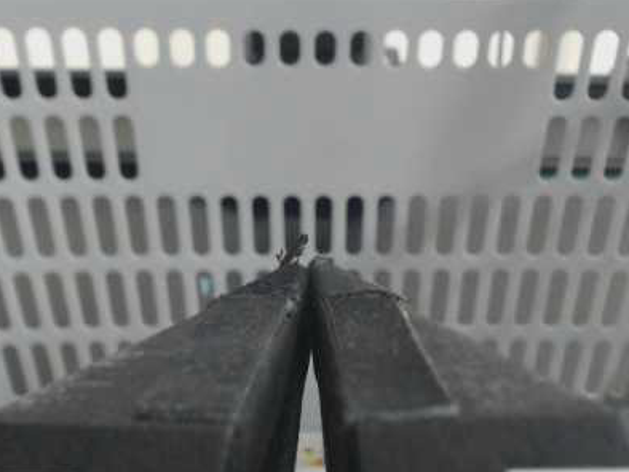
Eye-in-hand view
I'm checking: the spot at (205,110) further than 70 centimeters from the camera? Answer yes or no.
No.
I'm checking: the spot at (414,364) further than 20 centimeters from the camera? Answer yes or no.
No.
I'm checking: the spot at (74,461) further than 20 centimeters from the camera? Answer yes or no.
No.
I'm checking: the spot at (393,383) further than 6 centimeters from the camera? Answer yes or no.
Yes.
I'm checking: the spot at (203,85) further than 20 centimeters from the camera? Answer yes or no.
Yes.
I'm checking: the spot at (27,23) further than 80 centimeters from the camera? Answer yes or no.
No.
